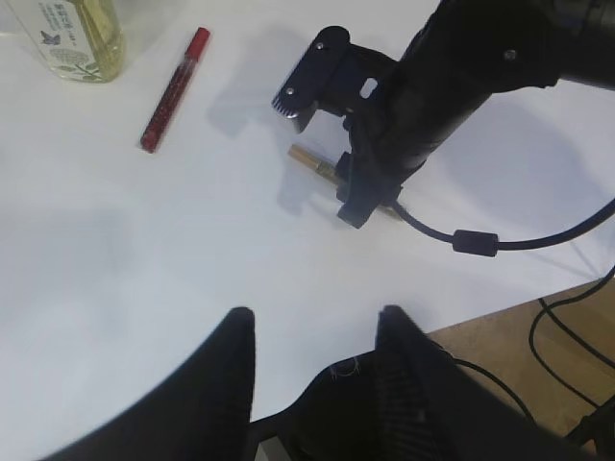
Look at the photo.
What's the camera's distance to the point at [596, 230]? (Unit: inches)
19.6 inches.
What distance is the point at [134, 378] from the camera at? (Unit: inches)
15.3 inches.
Find out if the point at [117, 375] is farther than 10 inches from the camera
True or false?
True.
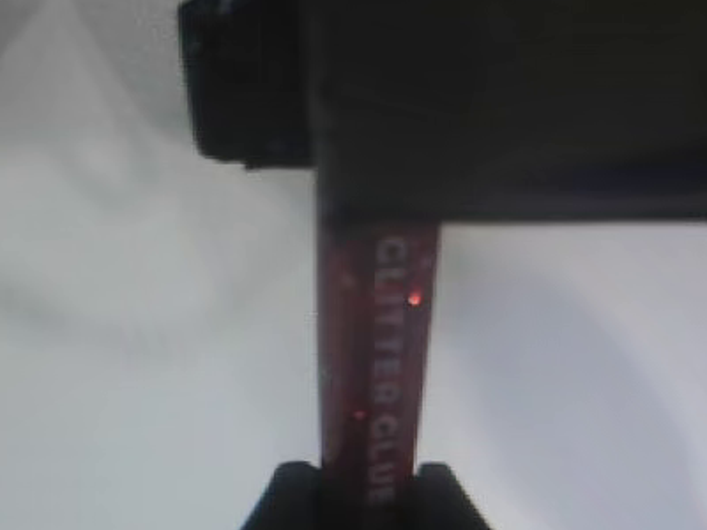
What's the camera's distance to the point at [36, 348]? (Unit: inches)
14.2 inches.
What distance is the point at [48, 204] from the camera at? (Unit: inches)
15.2 inches.
Find out if the point at [184, 257] is farther than 21 inches from the camera
True or false?
False.
